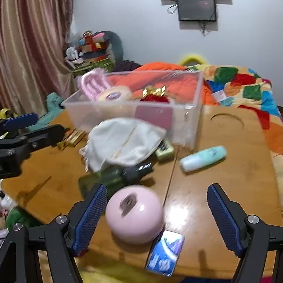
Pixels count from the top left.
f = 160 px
camera to the blue packet @ (165,252) longer than camera to the green bottle @ (107,176)? Answer yes or no. -> No.
is the white drawstring pouch @ (123,140) more distant from the lens than the wooden table @ (238,181)
Answer yes or no. -> Yes.
Camera distance of the small green tin @ (165,151)? -> 23.2 cm.
Which is the far one, the point at (194,243) or the colourful blanket @ (251,88)? -> The colourful blanket @ (251,88).
what is the distance from camera to the point at (226,77) minus the distance to the pink round case @ (134,213) -> 68.3 cm.
